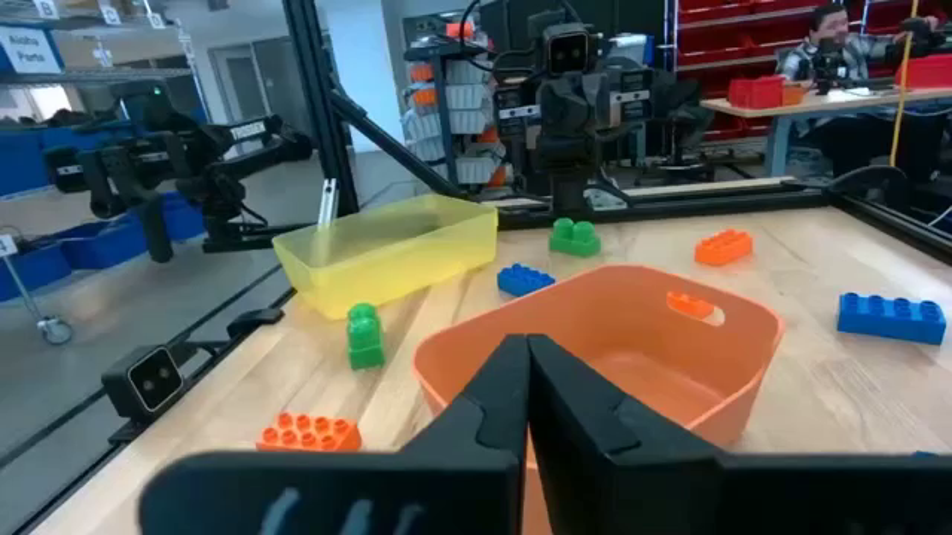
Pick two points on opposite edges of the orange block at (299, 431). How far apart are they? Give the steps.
Physical size ≈ 6.8 cm
Endpoints: (264, 431), (357, 431)
Apparent size = 357 − 264 = 93 px
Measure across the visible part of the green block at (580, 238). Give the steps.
Physical size ≈ 6.4 cm
Endpoints: (552, 234), (600, 242)
Apparent size = √((600 − 552)² + (242 − 234)²) = 49 px
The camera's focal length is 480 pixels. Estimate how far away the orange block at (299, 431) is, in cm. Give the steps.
Depth = focal length × physical size / apparent size = 480 × 6.8 / 93 = 35.1 cm
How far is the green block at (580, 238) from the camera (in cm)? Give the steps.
Depth = focal length × physical size / apparent size = 480 × 6.4 / 49 = 62.7 cm
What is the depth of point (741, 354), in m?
0.30
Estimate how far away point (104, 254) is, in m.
2.67
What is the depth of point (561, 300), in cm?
38.4
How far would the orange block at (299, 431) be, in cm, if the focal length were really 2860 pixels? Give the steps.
Depth = focal length × physical size / apparent size = 2860 × 6.8 / 93 = 209.1 cm
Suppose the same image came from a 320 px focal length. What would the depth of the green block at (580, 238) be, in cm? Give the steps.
Depth = focal length × physical size / apparent size = 320 × 6.4 / 49 = 41.8 cm
